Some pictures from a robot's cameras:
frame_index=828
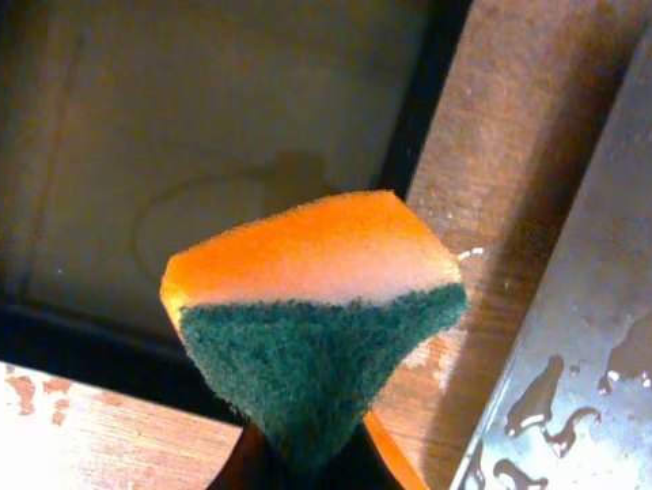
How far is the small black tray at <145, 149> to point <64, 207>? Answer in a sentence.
I'd say 4.5 cm.

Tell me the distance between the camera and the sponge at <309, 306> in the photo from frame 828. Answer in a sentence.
The depth is 6.4 cm.

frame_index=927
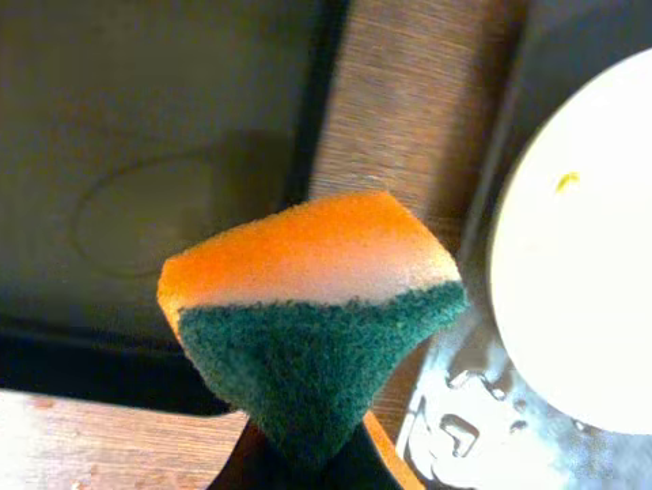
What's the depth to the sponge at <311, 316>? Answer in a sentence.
It's about 6.4 cm away.

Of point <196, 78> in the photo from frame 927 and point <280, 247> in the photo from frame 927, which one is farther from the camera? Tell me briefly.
Looks like point <196, 78> in the photo from frame 927.

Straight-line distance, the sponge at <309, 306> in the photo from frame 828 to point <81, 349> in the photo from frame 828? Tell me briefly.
Around 16.9 cm.

